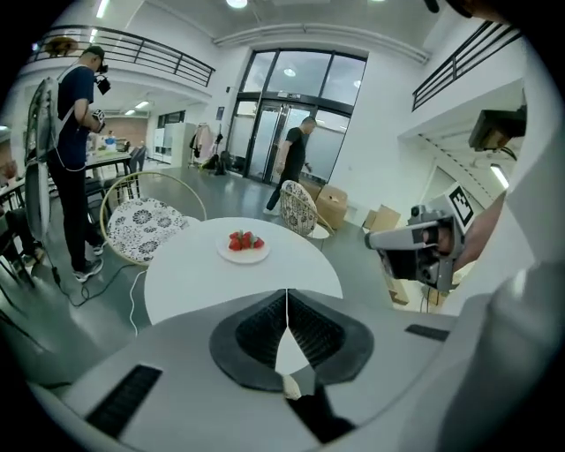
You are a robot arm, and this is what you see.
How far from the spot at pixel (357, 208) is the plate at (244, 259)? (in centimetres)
335.5 centimetres
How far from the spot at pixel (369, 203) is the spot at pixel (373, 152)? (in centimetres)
123.9 centimetres
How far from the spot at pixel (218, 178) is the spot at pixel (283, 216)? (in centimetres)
334.4 centimetres
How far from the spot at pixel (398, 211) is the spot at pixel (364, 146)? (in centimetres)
182.6 centimetres
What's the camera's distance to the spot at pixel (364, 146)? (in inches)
101.5 inches
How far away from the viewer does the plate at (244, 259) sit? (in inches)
13.1 inches
